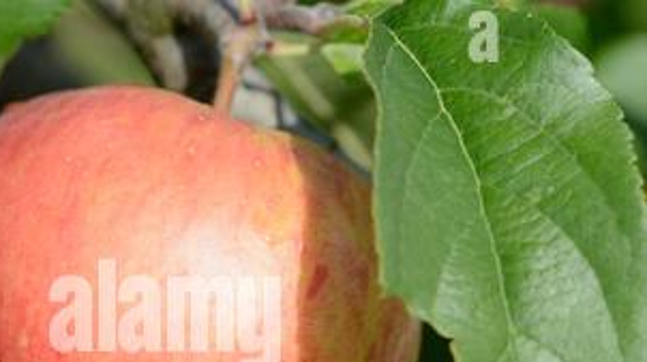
viewer distance to the red apple seen at (121, 333)	455 mm
viewer distance to pixel (170, 35)	502 mm
viewer distance to the apple stem seen at (234, 63)	485 mm
viewer distance to pixel (549, 247)	450 mm
viewer distance to pixel (46, 356)	459 mm
